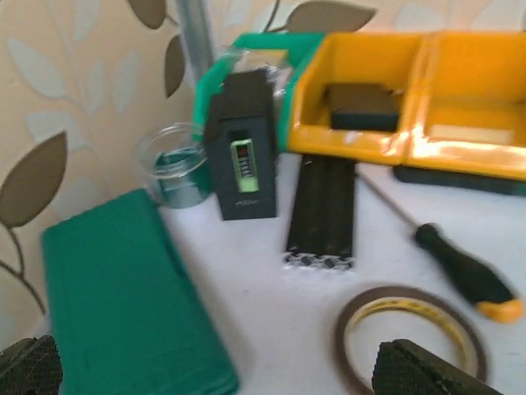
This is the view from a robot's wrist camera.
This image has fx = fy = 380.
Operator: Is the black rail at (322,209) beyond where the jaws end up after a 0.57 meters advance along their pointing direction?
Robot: Nope.
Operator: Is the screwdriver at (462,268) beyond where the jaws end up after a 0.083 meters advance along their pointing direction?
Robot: Yep.
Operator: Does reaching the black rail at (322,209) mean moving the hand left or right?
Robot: Right.
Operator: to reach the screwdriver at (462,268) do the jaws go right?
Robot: Yep.
